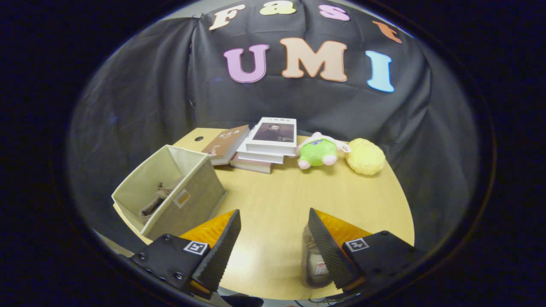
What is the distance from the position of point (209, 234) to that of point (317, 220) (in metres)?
0.094

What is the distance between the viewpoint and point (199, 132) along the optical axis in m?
0.796

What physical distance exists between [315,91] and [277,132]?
40.5 cm

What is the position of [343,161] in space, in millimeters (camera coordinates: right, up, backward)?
(277, -13, -533)

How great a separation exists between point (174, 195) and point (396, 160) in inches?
42.90

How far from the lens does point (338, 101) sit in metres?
0.667

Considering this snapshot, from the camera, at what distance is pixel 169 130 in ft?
2.500

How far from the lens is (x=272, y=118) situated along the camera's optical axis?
0.679m

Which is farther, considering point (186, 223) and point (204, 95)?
point (204, 95)

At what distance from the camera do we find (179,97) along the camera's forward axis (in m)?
0.718

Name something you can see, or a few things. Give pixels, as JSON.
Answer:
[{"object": "open box", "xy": [170, 192]}]

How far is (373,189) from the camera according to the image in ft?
1.318

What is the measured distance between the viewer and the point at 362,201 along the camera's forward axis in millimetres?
373

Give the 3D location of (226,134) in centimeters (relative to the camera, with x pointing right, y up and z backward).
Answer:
(-23.7, 13.2, -63.2)

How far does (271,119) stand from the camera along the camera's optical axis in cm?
66.6

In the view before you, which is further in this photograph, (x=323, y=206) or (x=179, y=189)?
(x=323, y=206)

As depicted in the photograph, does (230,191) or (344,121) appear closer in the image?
(230,191)

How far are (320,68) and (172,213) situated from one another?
89.4cm
